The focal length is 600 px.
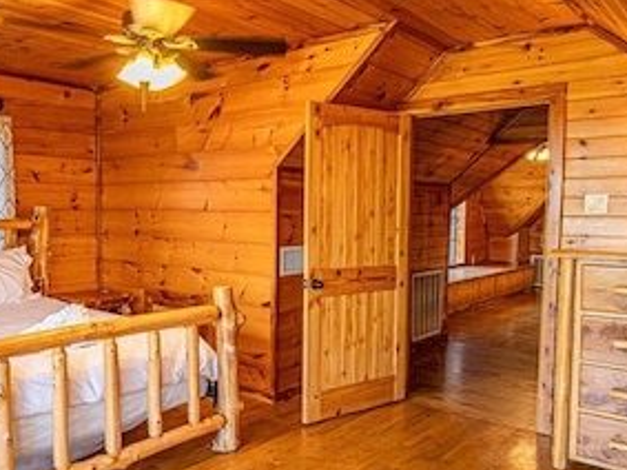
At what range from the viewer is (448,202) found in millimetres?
6785

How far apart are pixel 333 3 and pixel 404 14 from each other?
427 millimetres

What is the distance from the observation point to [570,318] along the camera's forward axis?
3.15m

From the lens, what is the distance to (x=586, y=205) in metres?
3.53

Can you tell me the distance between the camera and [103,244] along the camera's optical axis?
5039 millimetres

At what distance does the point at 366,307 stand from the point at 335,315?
0.92ft

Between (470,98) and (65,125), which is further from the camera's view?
(65,125)

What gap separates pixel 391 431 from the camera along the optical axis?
3601 millimetres

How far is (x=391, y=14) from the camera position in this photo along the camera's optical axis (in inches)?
131

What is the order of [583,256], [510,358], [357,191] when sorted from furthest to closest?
[510,358] → [357,191] → [583,256]

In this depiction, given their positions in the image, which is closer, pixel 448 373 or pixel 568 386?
pixel 568 386

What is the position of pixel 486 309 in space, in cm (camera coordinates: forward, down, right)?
(817, 100, 222)

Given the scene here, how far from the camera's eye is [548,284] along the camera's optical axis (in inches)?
136

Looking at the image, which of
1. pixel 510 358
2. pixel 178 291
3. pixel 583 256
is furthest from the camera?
pixel 510 358

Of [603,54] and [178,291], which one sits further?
[178,291]

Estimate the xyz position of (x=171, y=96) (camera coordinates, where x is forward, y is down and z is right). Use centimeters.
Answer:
(451, -105, -110)

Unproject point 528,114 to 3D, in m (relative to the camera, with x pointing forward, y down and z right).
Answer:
(5.78, -1.10, 1.93)

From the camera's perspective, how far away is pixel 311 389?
3.60 metres

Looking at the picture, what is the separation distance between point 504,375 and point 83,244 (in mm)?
3621

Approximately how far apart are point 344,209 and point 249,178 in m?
0.74

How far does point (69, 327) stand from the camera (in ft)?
8.15

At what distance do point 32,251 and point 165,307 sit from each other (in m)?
1.09

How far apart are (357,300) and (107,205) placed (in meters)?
2.42
